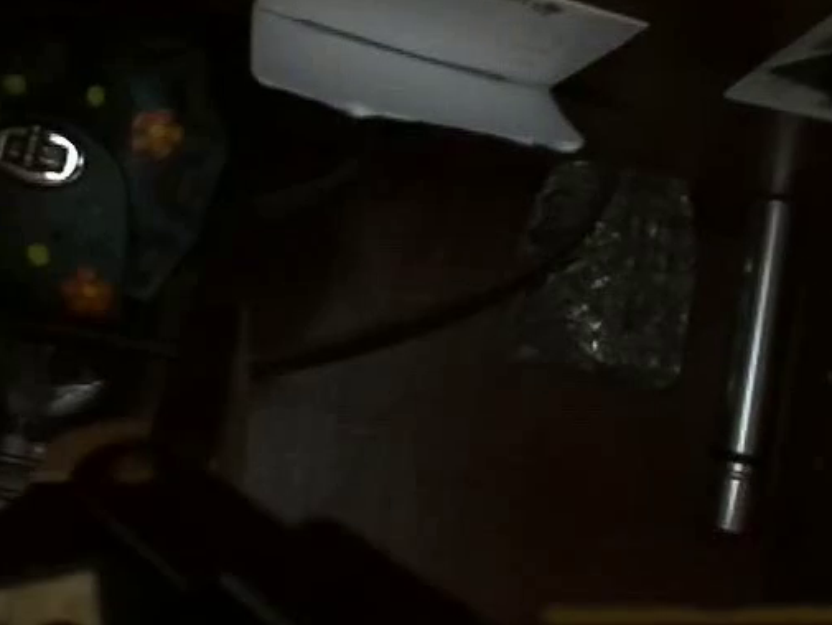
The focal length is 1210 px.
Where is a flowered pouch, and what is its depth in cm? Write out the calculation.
Location: (40, 178)
Endpoints: (65, 43), (65, 315)
Span in the image = 315 - 43 = 272 px
Real span ≈ 7.9 cm
Distance = focal length * real span / span in the image = 1210 * 7.9 / 272 = 35.1 cm
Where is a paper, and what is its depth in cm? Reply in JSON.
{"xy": [444, 10], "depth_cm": 31.5}
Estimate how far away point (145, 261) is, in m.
0.35
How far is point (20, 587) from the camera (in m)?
0.11
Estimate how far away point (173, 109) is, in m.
0.35
